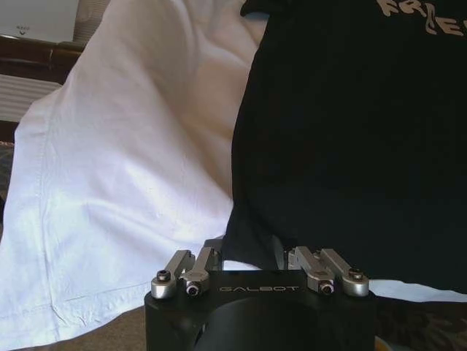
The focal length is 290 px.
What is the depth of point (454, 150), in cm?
30.8
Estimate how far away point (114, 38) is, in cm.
26.9
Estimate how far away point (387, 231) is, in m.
0.278
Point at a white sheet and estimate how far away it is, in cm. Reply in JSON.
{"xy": [120, 179], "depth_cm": 22.8}
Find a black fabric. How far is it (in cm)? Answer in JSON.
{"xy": [349, 145], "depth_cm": 29.4}
